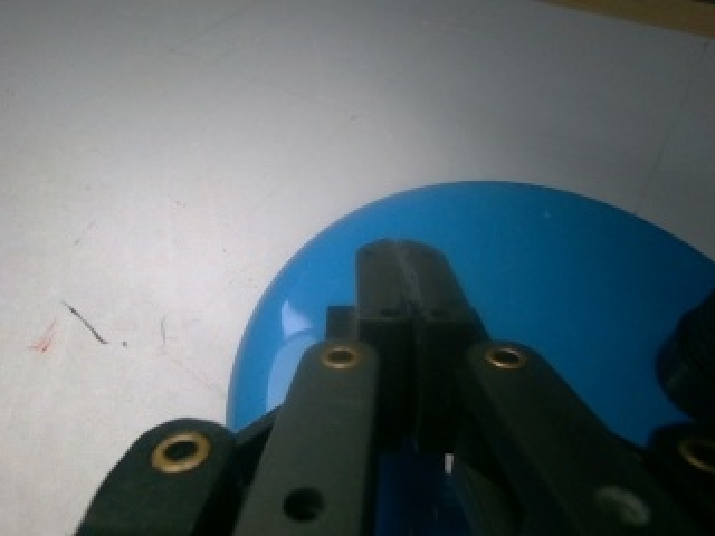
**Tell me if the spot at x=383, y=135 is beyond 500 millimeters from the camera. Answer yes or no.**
no

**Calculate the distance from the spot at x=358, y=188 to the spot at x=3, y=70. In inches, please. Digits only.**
8.4

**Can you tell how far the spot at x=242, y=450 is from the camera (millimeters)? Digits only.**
63

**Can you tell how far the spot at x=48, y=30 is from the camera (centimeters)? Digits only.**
28.3

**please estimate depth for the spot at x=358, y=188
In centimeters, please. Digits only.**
18.9

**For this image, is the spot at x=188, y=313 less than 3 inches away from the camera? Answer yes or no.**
no

